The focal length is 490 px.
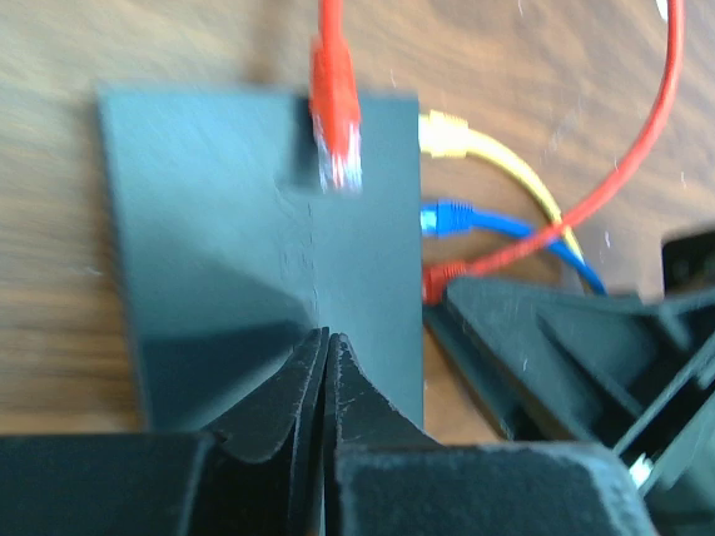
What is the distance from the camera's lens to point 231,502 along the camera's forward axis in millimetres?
44

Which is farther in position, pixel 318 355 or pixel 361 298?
pixel 361 298

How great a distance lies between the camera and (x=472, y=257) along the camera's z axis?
23.0 cm

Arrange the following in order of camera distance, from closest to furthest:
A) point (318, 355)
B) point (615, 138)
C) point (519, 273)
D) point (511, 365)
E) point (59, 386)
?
point (318, 355)
point (59, 386)
point (511, 365)
point (519, 273)
point (615, 138)

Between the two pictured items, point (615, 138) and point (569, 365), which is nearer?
point (569, 365)

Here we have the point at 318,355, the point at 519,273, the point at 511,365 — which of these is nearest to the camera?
the point at 318,355

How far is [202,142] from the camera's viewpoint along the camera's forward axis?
129 mm

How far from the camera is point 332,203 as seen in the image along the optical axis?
15.2cm

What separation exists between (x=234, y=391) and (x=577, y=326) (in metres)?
0.128

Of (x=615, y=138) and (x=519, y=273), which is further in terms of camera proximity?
(x=615, y=138)

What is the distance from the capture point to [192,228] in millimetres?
130

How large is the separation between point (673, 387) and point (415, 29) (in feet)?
0.541

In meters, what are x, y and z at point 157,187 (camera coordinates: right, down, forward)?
(-0.052, -0.021, 0.125)

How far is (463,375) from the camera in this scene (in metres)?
0.213

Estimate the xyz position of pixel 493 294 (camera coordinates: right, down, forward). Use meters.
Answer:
(0.051, 0.010, 0.182)

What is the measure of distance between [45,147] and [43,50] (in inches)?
0.98

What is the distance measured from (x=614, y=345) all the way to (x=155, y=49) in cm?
19.0

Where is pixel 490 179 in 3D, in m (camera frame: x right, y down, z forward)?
(0.062, -0.041, 0.228)

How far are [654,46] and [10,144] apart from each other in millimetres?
330

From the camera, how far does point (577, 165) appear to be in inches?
10.47

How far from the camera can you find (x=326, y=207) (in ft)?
0.497

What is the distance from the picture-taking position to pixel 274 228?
0.143 m

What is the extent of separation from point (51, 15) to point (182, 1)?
3.5 cm
